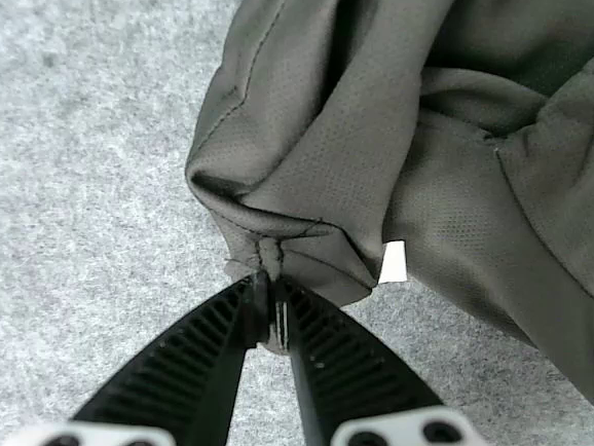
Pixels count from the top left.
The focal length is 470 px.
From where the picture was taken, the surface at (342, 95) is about 11.9 cm away.
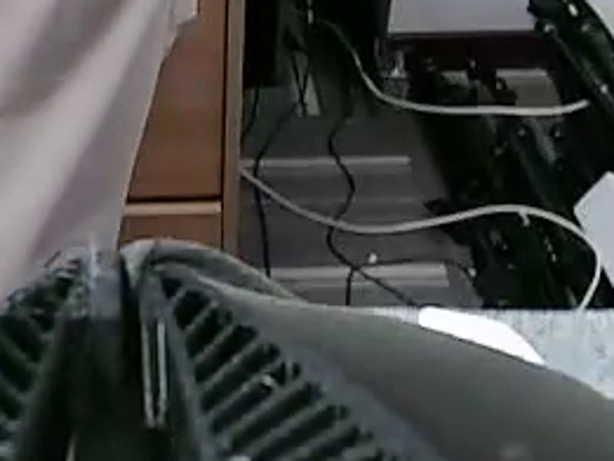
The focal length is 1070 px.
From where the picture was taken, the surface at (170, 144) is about 93.3 cm away.
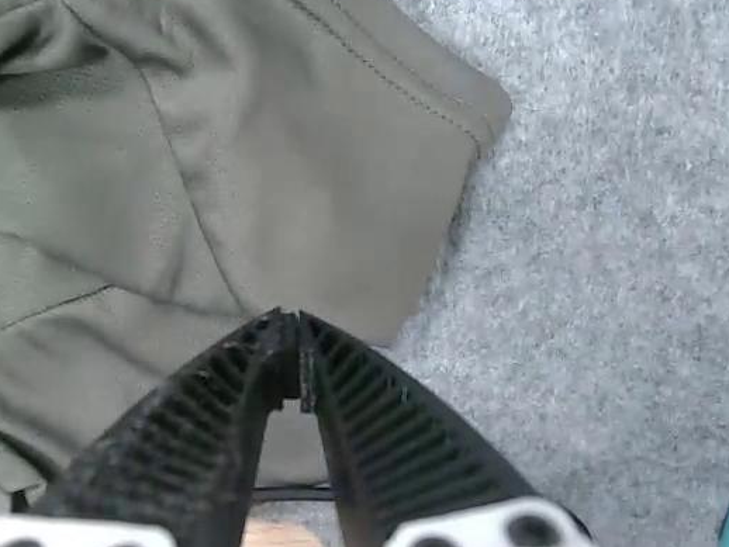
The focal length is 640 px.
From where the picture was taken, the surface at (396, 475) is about 9.1 cm away.
